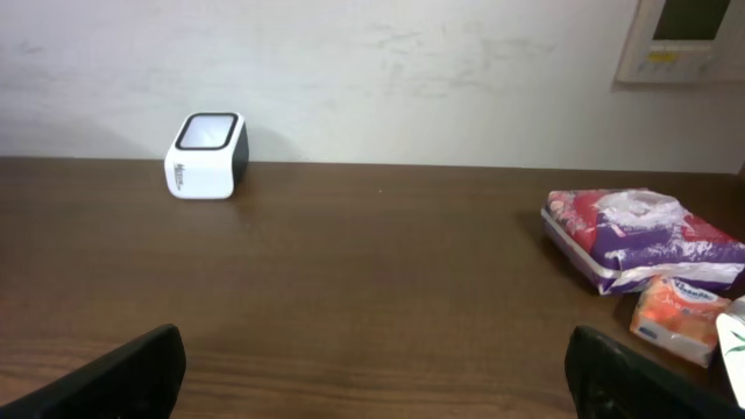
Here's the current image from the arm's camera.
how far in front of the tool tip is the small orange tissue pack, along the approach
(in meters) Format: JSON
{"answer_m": 0.176}
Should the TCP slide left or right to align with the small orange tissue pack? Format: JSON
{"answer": "right"}
